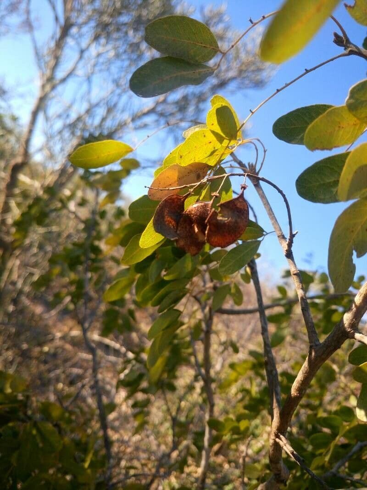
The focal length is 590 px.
> What distance is the brown seed pod at <227, 222> from the camera at in inches? Answer in a sentence.
I'd say 13.5 inches.
> Between the bare branch at <266, 346> and the dried seed pod cluster, which is further from where the shot was taken? Answer in a sentence.
It would be the bare branch.
> depth from camera for the curved stem at <291, 82>
Report lengths in inches. Answer in a sentence.
I'd estimate 13.0 inches.
> teleop here, will the green leaf at <167, 76> fit between the pads at 2 inches open? True or false?
True
